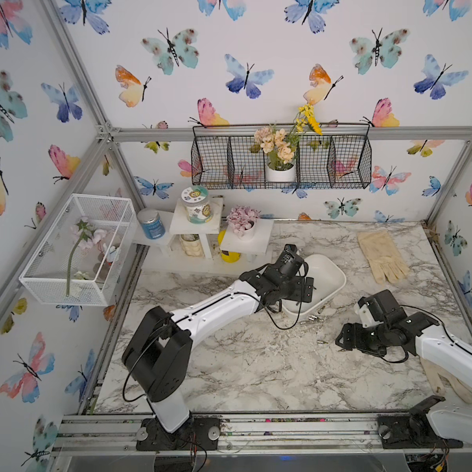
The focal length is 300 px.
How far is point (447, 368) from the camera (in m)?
0.540
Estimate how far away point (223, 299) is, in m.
0.551
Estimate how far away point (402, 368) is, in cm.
86.2
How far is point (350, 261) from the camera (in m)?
1.113
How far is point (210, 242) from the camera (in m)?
1.055
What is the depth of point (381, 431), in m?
0.752
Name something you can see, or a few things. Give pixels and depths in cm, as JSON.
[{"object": "cream bubble pot with succulent", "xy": [191, 244], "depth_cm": 105.2}, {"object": "green lidded jar", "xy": [198, 207], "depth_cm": 86.2}, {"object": "blue can", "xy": [153, 226], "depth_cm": 92.1}, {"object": "white pot pink flowers", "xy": [242, 219], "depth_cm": 88.5}, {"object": "aluminium base rail", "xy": [301, 432], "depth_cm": 76.4}, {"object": "yellow plastic bottle", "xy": [229, 256], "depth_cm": 104.5}]
